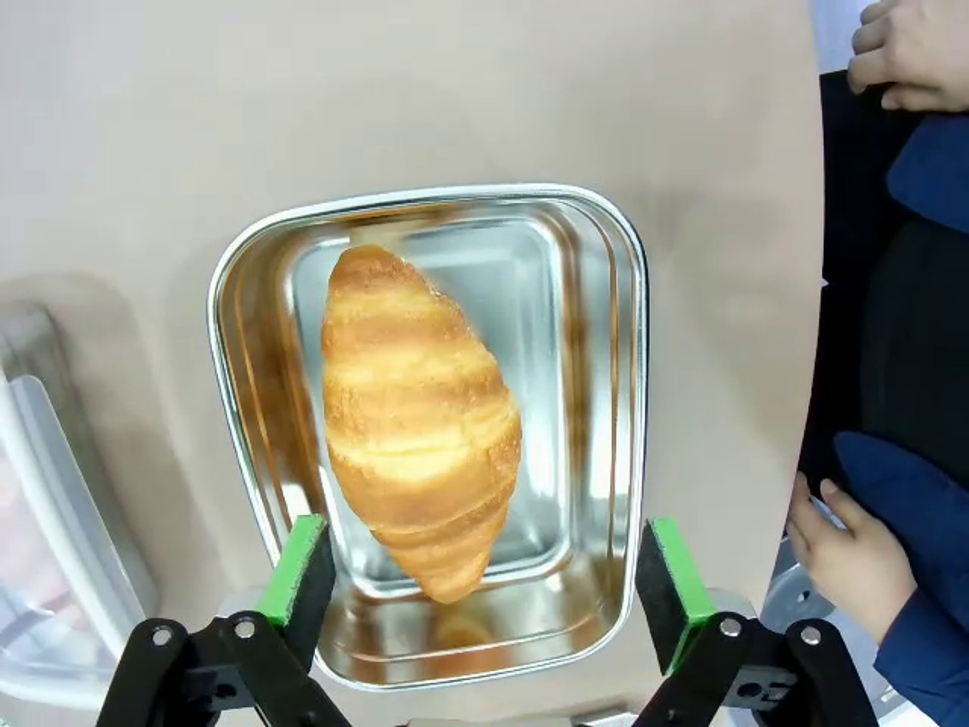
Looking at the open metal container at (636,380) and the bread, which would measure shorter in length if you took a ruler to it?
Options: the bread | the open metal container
the bread
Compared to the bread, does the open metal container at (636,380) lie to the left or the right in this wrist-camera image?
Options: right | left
right
